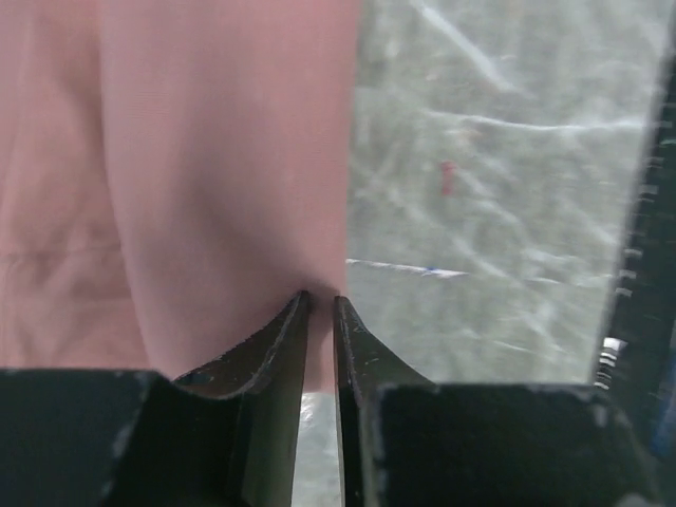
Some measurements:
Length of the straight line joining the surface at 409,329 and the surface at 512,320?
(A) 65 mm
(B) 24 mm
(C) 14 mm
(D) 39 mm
A
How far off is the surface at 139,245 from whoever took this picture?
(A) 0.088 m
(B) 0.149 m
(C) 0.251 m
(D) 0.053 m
B
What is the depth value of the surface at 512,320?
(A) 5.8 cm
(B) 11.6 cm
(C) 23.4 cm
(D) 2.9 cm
C
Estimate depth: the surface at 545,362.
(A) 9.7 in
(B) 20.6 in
A
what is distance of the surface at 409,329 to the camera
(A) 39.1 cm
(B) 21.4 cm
B
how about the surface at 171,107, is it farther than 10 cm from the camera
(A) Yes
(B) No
A
